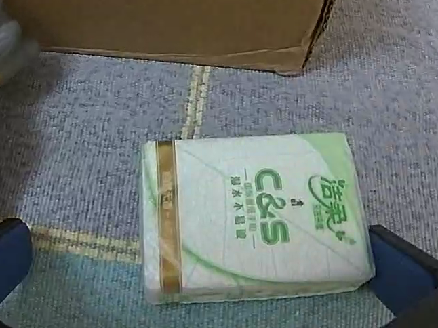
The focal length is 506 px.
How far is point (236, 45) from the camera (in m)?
0.17
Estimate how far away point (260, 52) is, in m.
0.18
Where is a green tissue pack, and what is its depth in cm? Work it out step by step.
Position in the image: (254, 216)
Opposite edges: (250, 136), (259, 298)
Size in pixels = sqrt((259 - 250)^2 + (298 - 136)^2) = 162 px
True size: about 4.3 cm
Distance from the camera = focal length * true size / size in pixels = 506 * 4.3 / 162 = 13.4 cm
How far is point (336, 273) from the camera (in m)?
0.12
